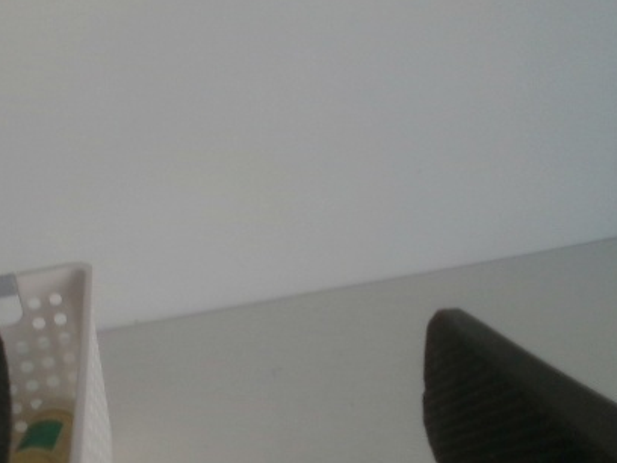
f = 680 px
Depth aside, aligning with the green-labelled yellow bottle at <41, 439> needs a move of 4.3 inches left and 9.6 inches down.
Measured against the claw, the dustbin at <44, 329> lies left.
The gripper's remaining advance to be level with the dustbin at <44, 329> is 12.6 inches.
The green-labelled yellow bottle at <41, 439> lies ahead of the gripper tips, along the gripper axis, by 10.1 inches.
